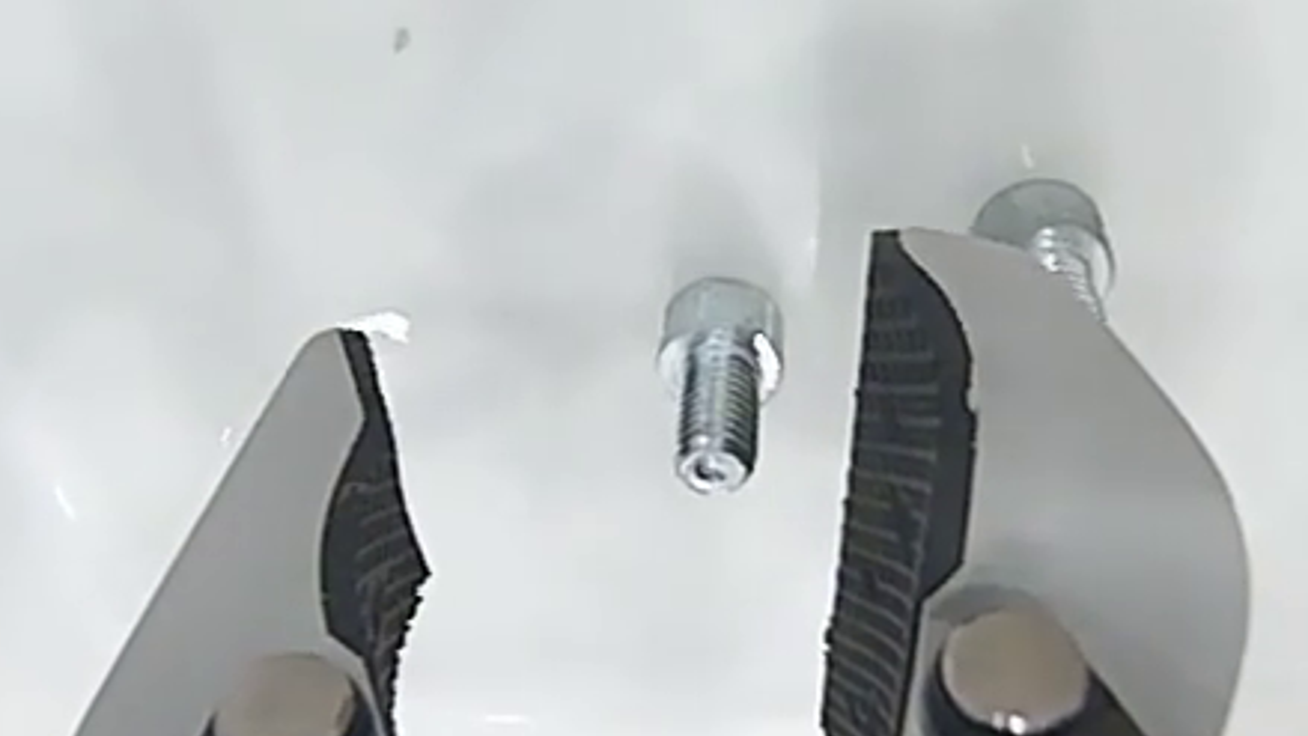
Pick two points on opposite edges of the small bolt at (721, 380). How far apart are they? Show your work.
Actual size ≈ 2.2 cm
Opposite edges: (721, 278), (721, 493)
Apparent size = 493 - 278 = 215 px
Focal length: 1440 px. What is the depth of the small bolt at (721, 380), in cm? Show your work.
Distance = focal length * actual size / apparent size = 1440 * 2.2 / 215 = 14.7 cm
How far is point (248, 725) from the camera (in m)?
0.086
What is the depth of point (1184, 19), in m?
0.124
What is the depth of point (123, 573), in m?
0.179
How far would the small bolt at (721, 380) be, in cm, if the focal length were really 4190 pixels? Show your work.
Distance = focal length * actual size / apparent size = 4190 * 2.2 / 215 = 42.9 cm
